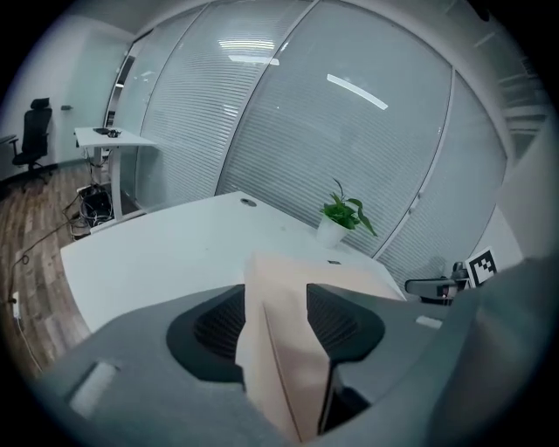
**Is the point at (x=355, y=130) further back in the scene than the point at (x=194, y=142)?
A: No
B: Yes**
A

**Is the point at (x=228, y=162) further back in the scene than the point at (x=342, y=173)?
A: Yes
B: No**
A

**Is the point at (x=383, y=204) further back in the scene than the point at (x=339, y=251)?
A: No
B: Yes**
B

